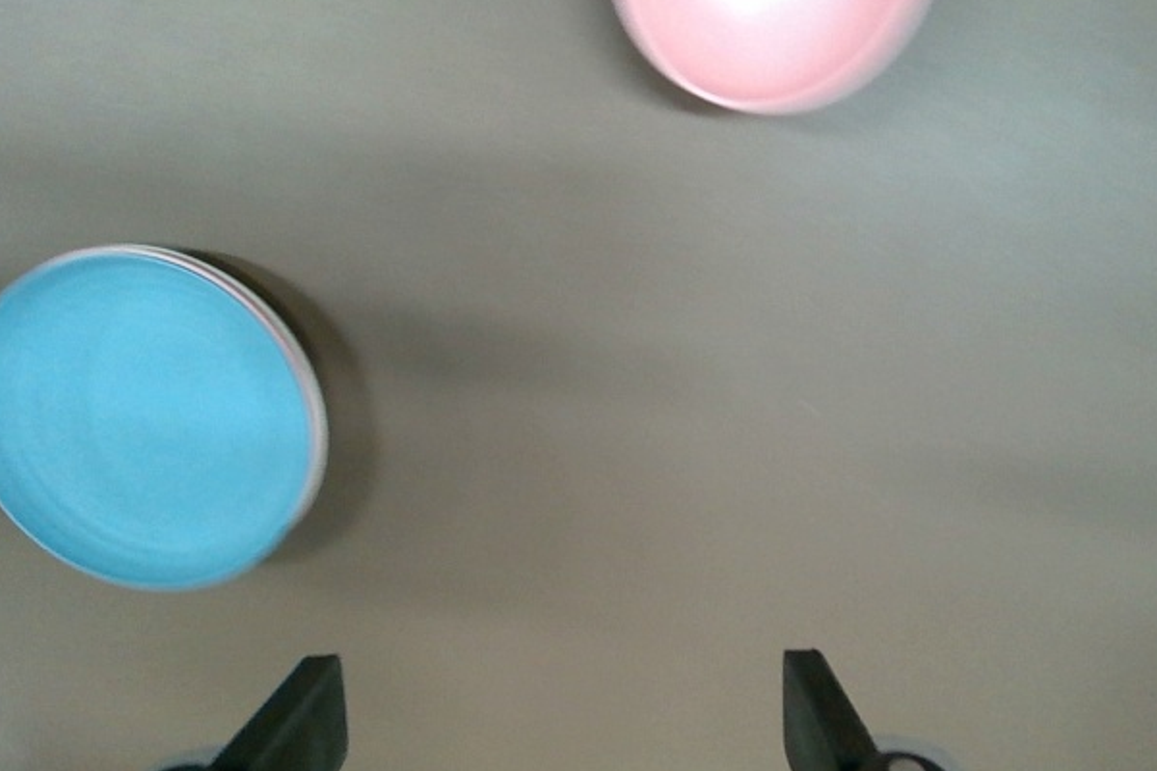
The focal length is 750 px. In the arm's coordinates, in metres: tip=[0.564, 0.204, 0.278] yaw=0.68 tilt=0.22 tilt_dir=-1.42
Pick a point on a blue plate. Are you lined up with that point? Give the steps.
Blue plate: pixel (162, 436)
Spot straight below the gripper: (646, 347)
Error right in the image ≈ -0.289 m
Error up in the image ≈ -0.052 m
Image right, in the arm's axes = (cos(yaw), sin(yaw)) = (cos(0.68), sin(0.68)) = (0.778, 0.629)
Image up, in the arm's axes = (-sin(yaw), cos(yaw)) = (-0.629, 0.778)
Move = error right · image right + error up · image up = -0.289 · (0.778, 0.629) + (-0.052) · (-0.629, 0.778) = (-0.192, -0.222) m
New position = tip + move = (0.564, 0.204) + (-0.192, -0.222) = (0.372, -0.018) m
Distance to move = √((-0.192)² + (-0.222)²) = 0.294 m
Lined up (within 0.02 m)? 0.294 ≥ 0.02, so no
